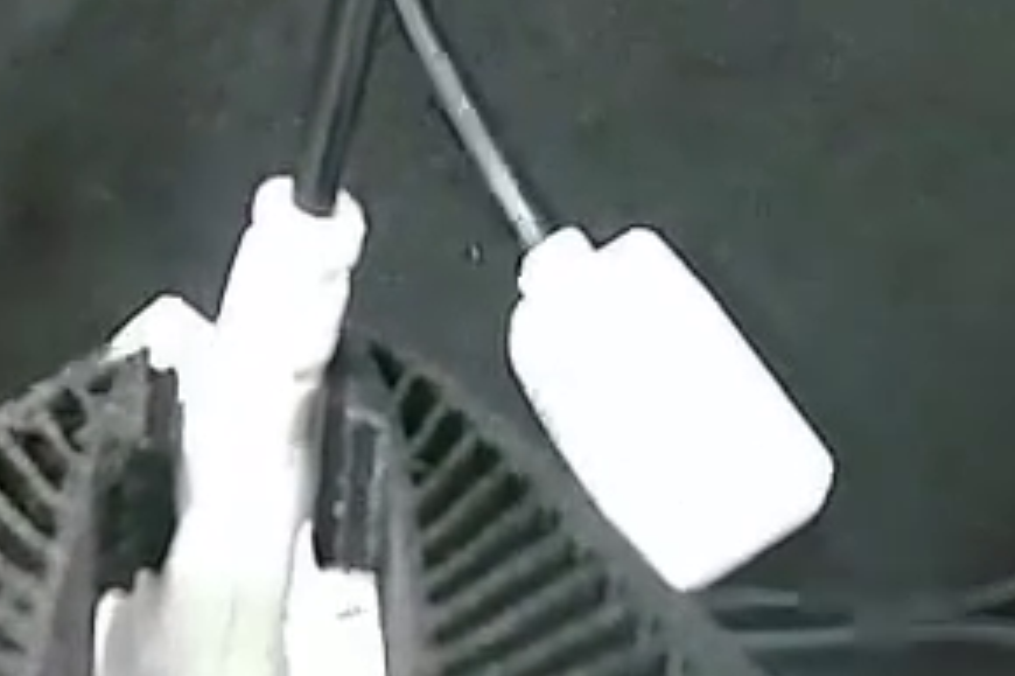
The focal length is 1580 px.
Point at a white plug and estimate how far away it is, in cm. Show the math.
Pixel: (694, 453)
Edge pixels: (543, 241), (763, 548)
Span in the image = √((763 − 543)² + (548 − 241)²) = 378 px
Actual span ≈ 5.8 cm
Depth = focal length × actual span / span in the image = 1580 × 5.8 / 378 = 24.2 cm
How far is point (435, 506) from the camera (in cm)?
11.2
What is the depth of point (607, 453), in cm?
24.1
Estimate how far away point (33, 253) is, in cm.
28.0
